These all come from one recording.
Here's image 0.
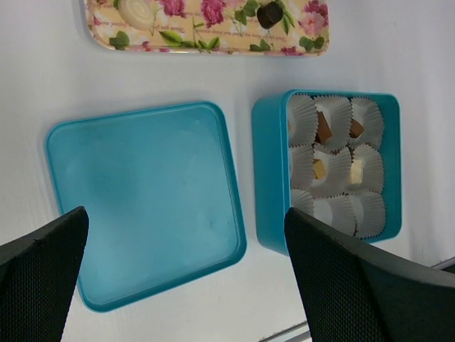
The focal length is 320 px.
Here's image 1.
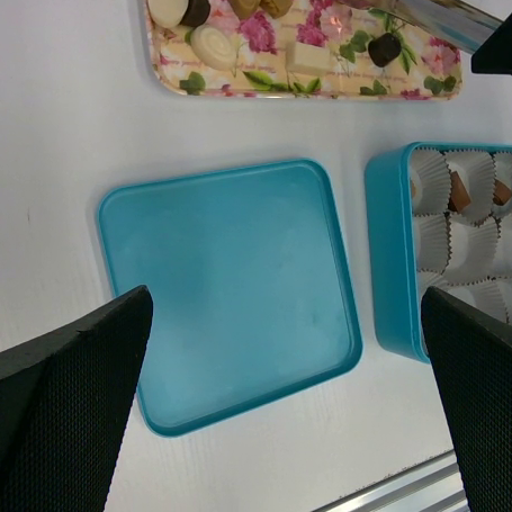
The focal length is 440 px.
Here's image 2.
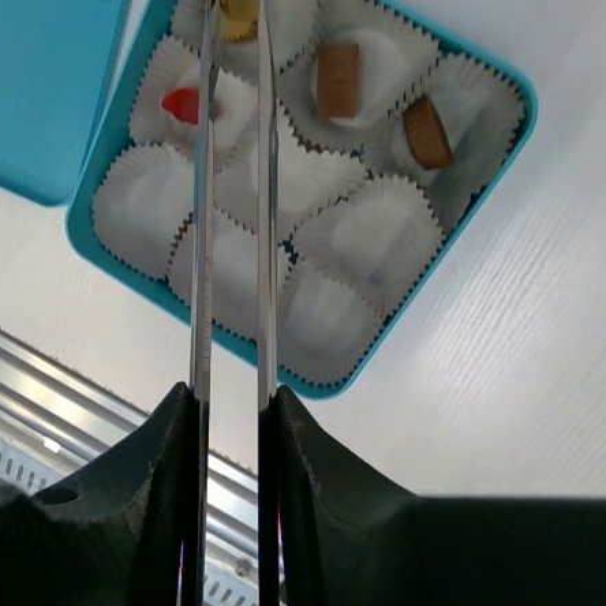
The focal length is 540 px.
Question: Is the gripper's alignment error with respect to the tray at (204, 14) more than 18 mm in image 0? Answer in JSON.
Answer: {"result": true}

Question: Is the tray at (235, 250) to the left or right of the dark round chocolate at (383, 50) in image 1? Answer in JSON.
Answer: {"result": "left"}

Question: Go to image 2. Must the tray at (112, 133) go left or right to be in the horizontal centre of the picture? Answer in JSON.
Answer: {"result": "right"}

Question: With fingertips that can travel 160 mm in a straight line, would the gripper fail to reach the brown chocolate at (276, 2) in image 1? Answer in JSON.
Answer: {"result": true}

